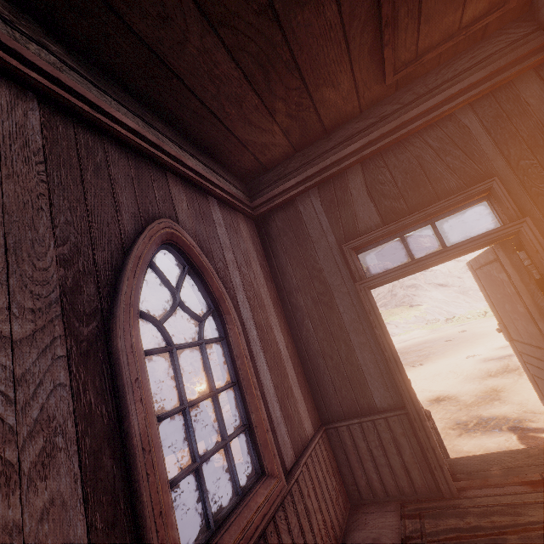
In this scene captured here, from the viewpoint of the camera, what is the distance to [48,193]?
148 cm

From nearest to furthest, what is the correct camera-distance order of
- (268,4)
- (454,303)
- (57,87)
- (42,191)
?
(42,191) → (57,87) → (268,4) → (454,303)

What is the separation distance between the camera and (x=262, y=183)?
4.05 meters

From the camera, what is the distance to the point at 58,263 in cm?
138

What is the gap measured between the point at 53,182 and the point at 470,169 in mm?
3761

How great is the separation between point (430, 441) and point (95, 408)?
309 centimetres

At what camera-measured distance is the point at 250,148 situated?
349cm

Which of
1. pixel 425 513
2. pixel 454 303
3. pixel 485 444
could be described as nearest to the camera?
pixel 425 513

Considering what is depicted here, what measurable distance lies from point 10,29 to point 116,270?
4.99ft

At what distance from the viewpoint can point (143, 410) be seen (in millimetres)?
1371

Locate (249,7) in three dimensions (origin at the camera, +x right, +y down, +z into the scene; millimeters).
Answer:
(-172, -2021, 2076)

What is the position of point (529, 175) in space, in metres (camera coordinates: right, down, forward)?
(2.62, -0.98, 2.76)

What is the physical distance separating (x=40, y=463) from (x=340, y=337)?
291 cm

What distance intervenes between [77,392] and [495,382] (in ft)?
33.2

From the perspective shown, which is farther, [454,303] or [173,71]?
[454,303]

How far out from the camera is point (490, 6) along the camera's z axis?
8.62 ft

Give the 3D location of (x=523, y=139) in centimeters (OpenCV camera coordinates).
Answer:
(260, -137, 282)

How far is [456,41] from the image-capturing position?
2.85 metres

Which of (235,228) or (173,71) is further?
(235,228)

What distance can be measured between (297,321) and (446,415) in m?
5.84

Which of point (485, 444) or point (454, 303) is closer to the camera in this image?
point (485, 444)

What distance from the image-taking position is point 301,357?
3555 millimetres

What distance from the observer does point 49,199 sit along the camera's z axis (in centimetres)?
147
